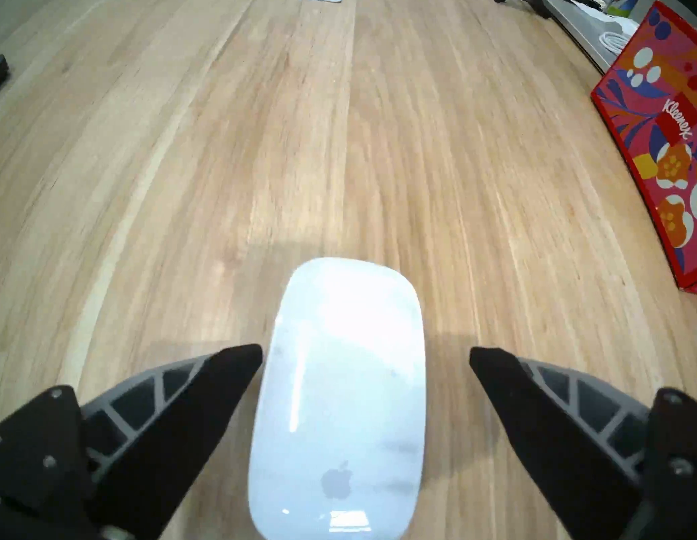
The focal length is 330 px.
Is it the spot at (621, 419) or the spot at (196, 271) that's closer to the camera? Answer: spot at (621, 419)
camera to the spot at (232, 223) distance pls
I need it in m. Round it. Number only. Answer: 0.16
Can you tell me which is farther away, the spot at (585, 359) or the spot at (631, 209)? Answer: spot at (631, 209)
